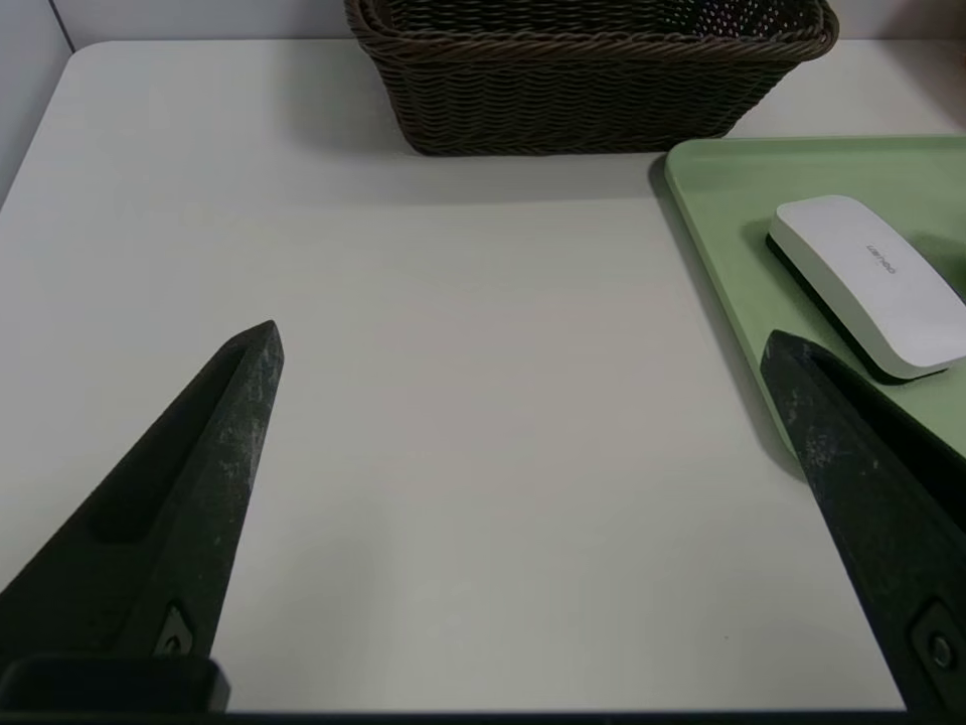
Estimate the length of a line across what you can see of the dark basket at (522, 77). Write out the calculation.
Actual span ≈ 24.8 cm
Edges: (381, 77), (782, 77)
Span in the image = 782 - 381 = 401 px
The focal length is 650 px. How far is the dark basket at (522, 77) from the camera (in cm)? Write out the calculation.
Depth = focal length · actual span / span in the image = 650 · 24.8 / 401 = 40.2 cm
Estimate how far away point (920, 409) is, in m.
0.344
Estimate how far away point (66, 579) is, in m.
0.068
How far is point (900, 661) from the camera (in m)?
0.084
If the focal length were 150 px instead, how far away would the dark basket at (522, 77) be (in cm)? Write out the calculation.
Depth = focal length · actual span / span in the image = 150 · 24.8 / 401 = 9.3 cm
